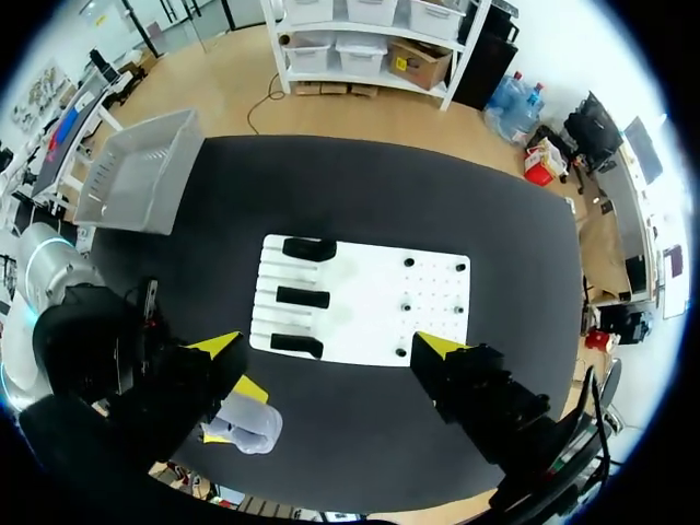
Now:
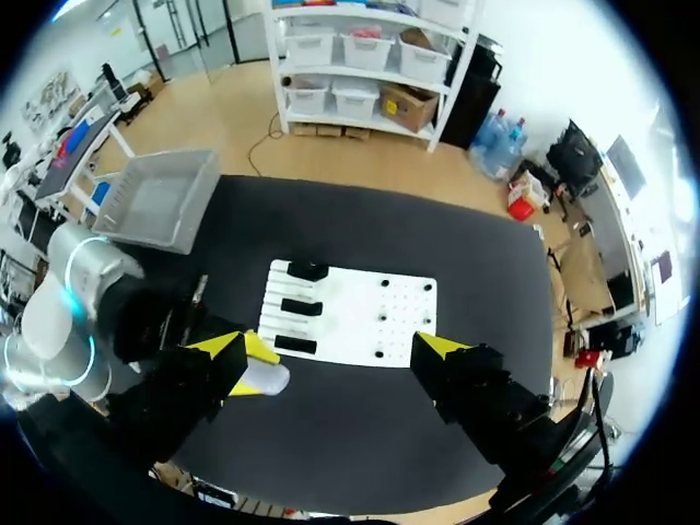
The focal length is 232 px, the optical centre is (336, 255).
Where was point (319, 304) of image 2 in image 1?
[326, 294]
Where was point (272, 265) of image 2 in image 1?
[266, 242]
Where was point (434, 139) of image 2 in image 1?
[447, 98]
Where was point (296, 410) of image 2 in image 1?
[302, 416]
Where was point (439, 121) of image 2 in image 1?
[452, 80]
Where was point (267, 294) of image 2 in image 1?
[260, 280]
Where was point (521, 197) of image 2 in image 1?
[539, 163]
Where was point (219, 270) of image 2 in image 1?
[204, 252]
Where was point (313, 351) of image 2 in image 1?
[318, 351]
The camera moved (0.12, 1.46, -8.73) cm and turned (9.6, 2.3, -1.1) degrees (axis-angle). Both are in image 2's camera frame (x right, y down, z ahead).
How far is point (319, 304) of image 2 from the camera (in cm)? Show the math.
Match in image 1: (326, 294)
Lens distortion: small
Without the rotation = (326, 294) rotated by (-9.6, -2.3, 1.1) degrees = (315, 335)
Disparity in y = 335 - 304 = 31 px
Pixels from centre = 335 - 255 = 80 px
Depth = (focal length × move down - pixels from centre × move ahead) / disparity = (232 × 1.46 - 80 × (-8.73)) / 31 = (338.72 - (-698.4)) / 31 = 1037.12 / 31 = 33.5 cm
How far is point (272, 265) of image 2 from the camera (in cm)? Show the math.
Match in image 1: (266, 242)
Lens distortion: small
Without the rotation = (266, 242) rotated by (-9.6, -2.3, 1.1) degrees = (255, 280)
Disparity in x = 255 - 272 = -17 px
Pixels from centre = 255 - 336 = -81 px
Depth = (focal length × move right - pixels from centre × move ahead) / disparity = (232 × 0.12 - (-81) × (-8.73)) / (-17) = (27.84 - 707.13) / (-17) = -679.29 / (-17) = 40.0 cm
